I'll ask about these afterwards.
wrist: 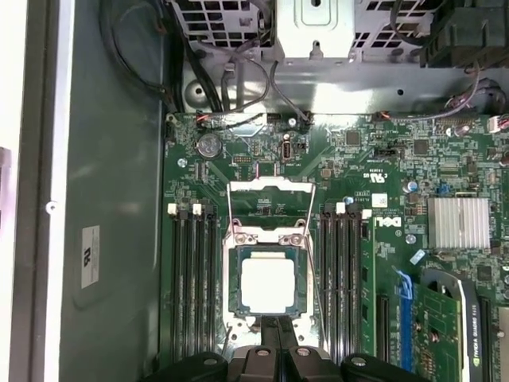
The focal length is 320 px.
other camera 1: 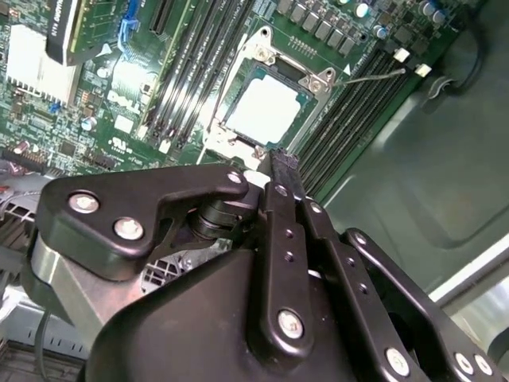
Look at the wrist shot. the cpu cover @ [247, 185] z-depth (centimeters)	26.6
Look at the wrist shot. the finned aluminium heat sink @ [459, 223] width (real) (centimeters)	4.6
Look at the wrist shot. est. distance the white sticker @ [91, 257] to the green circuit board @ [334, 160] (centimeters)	19.7
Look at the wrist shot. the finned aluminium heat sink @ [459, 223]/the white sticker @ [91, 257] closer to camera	white sticker
